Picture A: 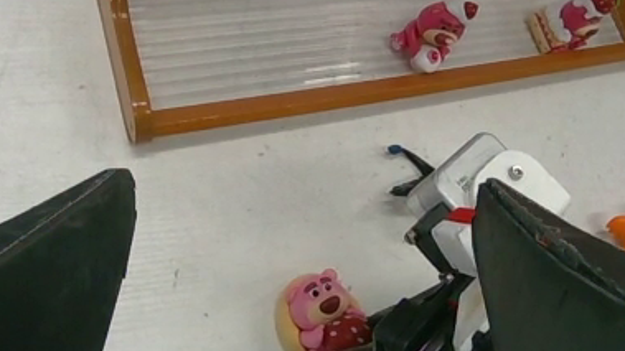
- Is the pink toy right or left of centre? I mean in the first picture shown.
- right
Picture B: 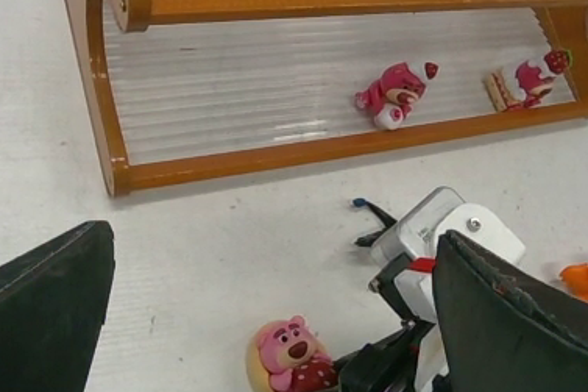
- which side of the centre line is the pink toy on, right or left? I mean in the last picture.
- right
